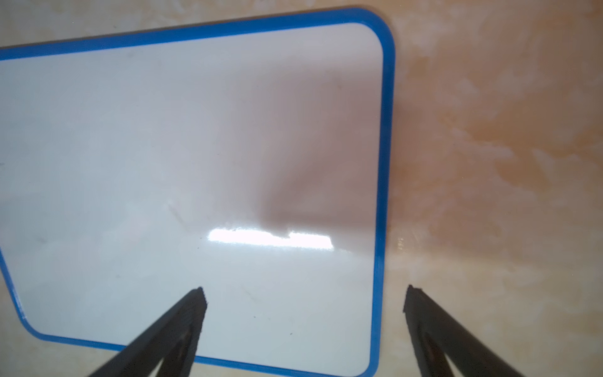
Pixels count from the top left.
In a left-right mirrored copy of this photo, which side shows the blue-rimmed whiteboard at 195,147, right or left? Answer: right
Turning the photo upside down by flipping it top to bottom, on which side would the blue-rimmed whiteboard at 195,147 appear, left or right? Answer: left
